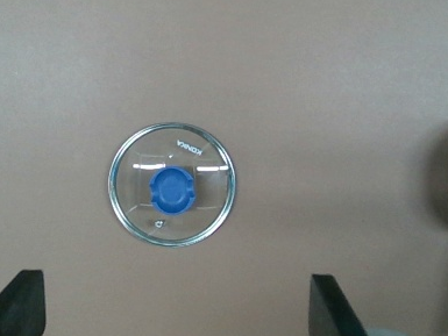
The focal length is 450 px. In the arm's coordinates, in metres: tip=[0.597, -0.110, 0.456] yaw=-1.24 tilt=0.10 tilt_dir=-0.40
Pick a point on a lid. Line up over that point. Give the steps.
Lid: pixel (172, 177)
Where the gripper would land: (176, 175)
Gap right in the picture ≈ -0.005 m
Gap up in the picture ≈ -0.002 m
Picture right, in the arm's axes = (cos(yaw), sin(yaw)) = (cos(-1.24), sin(-1.24)) = (0.325, -0.946)
Picture up, in the arm's axes = (-sin(yaw), cos(yaw)) = (0.946, 0.325)
Move = gap right × picture right + gap up × picture up = -0.005 × (0.325, -0.946) + (-0.002) × (0.946, 0.325) = (-0.004, 0.004) m
Goal = tip + move = (0.597, -0.110) + (-0.004, 0.004) = (0.593, -0.106) m
Distance to move = √((-0.004)² + 0.004²) = 0.006 m
Lined up to begin with (within 0.02 m)? 0.006 < 0.02, so yes
